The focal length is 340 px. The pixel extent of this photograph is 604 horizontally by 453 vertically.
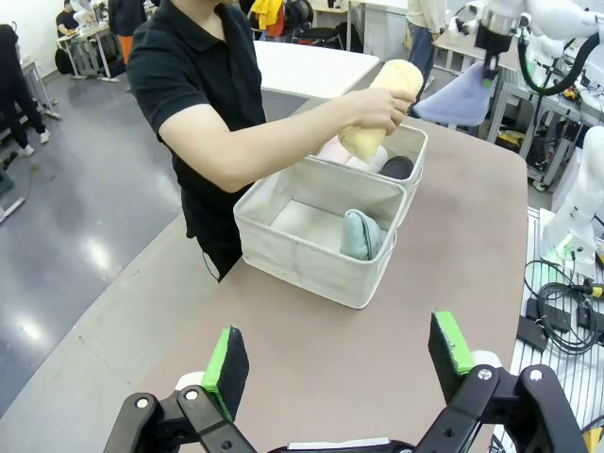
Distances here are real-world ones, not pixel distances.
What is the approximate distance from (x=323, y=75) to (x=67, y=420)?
6.490 feet

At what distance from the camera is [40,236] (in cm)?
197.2

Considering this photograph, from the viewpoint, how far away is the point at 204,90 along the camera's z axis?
608mm

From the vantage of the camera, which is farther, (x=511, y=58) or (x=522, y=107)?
(x=522, y=107)

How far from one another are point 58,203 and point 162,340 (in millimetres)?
1585

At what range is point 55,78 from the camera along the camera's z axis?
13.500ft

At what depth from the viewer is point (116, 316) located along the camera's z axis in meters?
1.567

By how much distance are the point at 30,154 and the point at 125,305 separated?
8.152 ft

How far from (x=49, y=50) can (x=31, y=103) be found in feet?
6.708

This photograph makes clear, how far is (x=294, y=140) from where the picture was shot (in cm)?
52.2

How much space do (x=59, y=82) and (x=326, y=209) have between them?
5475 mm

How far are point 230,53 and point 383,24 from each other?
3457mm

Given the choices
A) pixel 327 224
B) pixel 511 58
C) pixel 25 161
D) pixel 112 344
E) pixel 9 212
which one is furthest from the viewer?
pixel 25 161

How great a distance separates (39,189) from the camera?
7.638ft

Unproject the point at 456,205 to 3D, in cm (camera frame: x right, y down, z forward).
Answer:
(39.6, -6.5, 81.0)

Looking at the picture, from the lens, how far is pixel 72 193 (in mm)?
2262

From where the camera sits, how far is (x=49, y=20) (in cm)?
329.5

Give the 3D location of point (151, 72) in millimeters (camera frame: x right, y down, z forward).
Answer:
(-254, -270, 502)

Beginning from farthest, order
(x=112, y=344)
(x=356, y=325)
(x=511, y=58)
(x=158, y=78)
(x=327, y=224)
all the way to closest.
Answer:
(x=511, y=58), (x=112, y=344), (x=327, y=224), (x=356, y=325), (x=158, y=78)

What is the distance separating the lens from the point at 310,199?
31.51 inches

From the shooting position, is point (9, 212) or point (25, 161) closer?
point (9, 212)

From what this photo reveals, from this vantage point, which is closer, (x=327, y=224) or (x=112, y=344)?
(x=327, y=224)

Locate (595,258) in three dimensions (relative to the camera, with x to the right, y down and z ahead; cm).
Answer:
(99.4, 9.1, 83.9)
